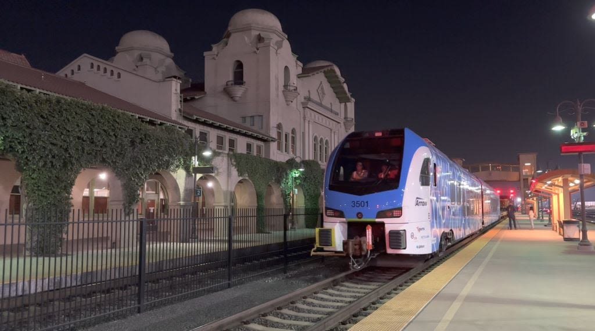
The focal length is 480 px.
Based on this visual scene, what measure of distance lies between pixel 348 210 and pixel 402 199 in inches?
50.9

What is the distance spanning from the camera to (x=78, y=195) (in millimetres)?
20781

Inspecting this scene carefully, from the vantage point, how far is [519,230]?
30.2 meters

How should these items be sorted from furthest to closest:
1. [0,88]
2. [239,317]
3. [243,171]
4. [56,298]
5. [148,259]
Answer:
[243,171]
[0,88]
[56,298]
[148,259]
[239,317]

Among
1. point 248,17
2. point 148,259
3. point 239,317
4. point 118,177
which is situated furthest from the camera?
point 248,17

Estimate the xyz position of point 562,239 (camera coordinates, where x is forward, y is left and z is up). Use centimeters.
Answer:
(2097, -1146, -322)

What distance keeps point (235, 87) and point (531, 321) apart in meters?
28.7

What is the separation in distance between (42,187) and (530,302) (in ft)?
47.1

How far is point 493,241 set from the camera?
20.8 meters

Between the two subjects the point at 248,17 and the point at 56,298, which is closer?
the point at 56,298

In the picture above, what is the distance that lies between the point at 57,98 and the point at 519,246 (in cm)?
1694

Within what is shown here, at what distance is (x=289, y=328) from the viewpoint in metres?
7.30

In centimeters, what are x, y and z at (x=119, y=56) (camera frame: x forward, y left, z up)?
(3622, 1328, 813)

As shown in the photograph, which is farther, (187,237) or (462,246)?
(462,246)

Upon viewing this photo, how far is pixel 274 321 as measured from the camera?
759cm

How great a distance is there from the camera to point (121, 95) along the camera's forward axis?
27.1 m

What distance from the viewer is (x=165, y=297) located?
9211 mm

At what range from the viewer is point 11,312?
8664 mm

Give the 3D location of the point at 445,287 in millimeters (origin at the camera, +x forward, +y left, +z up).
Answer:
(9211, -2813, -2310)

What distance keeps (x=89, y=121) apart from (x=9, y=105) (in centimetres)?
312

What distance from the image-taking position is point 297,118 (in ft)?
121

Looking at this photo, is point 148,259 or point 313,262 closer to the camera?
point 148,259

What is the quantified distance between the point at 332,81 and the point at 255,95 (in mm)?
11451
